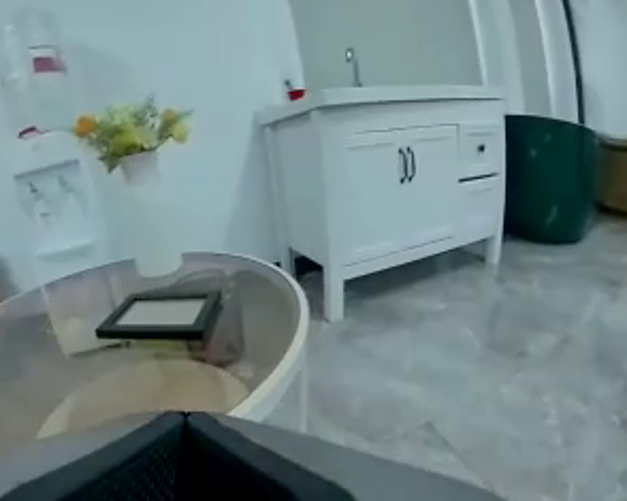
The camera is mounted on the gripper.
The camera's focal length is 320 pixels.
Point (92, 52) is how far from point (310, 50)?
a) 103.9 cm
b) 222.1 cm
a)
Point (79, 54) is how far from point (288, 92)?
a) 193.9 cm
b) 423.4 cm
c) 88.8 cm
c)
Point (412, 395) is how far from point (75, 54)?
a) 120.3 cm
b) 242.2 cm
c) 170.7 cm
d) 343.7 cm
c)
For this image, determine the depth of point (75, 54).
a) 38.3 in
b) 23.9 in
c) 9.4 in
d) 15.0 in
a)
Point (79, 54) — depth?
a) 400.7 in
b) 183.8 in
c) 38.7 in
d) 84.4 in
c)
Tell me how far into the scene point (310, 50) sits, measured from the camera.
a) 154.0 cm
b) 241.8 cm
a)
